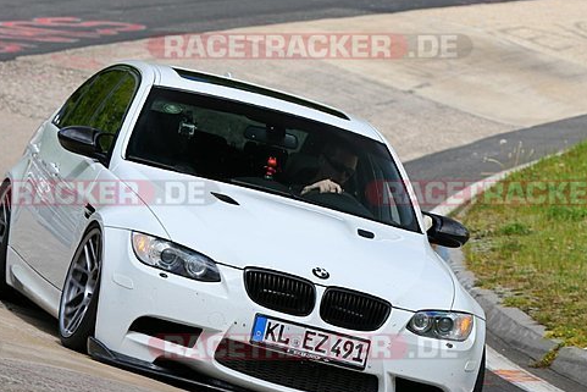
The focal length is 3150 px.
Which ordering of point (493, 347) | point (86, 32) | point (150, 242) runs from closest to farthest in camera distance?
1. point (150, 242)
2. point (493, 347)
3. point (86, 32)

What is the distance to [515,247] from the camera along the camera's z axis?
88.7 ft

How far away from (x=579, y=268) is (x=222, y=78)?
235 inches

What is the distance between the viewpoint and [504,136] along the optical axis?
129ft

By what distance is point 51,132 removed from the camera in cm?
2032

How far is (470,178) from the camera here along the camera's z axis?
112 feet

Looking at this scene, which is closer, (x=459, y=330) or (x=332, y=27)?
(x=459, y=330)

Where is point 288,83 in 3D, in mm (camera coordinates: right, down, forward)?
(-63, -1440, 40390)

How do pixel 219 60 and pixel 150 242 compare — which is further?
pixel 219 60

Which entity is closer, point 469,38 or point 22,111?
point 22,111

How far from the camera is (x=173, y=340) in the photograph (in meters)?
15.6

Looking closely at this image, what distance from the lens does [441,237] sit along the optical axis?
61.3 feet

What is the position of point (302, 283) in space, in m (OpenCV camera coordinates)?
(0.04, 0.43, 15.51)

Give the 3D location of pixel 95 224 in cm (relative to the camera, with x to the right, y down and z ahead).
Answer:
(-105, 15, 1666)

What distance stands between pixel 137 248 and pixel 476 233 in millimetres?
12880

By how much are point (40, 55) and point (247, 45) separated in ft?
14.0

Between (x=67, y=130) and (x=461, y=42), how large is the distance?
28.7 metres

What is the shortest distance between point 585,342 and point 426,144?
53.9ft

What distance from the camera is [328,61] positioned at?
42.7 metres

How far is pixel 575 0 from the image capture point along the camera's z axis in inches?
2097

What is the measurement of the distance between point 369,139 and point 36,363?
480cm

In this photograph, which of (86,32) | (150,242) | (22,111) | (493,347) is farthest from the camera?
(86,32)

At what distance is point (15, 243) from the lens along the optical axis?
19.5 metres
